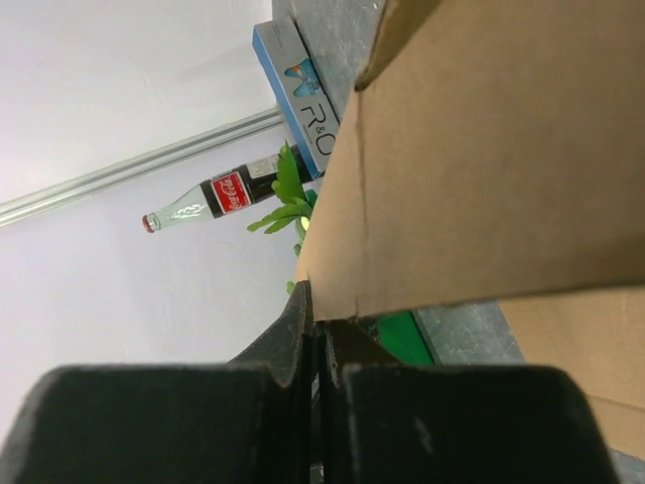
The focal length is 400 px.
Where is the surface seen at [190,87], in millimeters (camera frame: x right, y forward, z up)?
(-219, 660, 262)

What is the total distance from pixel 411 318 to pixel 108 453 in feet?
1.588

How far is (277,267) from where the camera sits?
30.87 inches

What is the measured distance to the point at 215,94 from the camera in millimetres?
705

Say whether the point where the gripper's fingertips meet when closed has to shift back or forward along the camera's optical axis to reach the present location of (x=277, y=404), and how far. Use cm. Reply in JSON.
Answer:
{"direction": "back", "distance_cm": 10.6}

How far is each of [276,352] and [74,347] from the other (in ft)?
2.634

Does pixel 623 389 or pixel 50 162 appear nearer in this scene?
pixel 623 389

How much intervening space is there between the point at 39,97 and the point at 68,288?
0.366 meters

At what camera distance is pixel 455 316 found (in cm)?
37.6

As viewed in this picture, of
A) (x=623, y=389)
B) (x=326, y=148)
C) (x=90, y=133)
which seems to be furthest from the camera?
(x=90, y=133)

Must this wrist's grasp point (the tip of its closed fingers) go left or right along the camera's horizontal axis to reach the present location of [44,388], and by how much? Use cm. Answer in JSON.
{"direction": "left", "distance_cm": 2.1}

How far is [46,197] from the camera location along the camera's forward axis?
75.6cm

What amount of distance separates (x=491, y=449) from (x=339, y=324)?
73 mm

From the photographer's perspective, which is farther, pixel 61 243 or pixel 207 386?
pixel 61 243

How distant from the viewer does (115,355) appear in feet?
2.392

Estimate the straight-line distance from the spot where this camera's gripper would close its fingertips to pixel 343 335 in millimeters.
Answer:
56

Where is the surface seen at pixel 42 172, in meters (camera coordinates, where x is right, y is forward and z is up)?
(-0.501, 0.703, 0.126)

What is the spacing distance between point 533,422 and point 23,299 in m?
0.916

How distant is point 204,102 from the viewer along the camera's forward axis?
71.3 centimetres

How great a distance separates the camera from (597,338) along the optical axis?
21.1cm

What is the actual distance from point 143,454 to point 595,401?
274 mm

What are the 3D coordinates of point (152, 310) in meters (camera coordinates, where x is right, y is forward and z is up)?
(-0.321, 0.750, -0.129)

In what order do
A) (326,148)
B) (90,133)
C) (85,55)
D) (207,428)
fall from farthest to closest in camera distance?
(90,133) → (85,55) → (326,148) → (207,428)

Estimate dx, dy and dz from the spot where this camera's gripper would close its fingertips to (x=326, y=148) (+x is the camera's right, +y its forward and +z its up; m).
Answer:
(0.008, 0.305, 0.126)

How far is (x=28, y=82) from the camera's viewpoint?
514mm

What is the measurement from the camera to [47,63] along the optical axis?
49.9cm
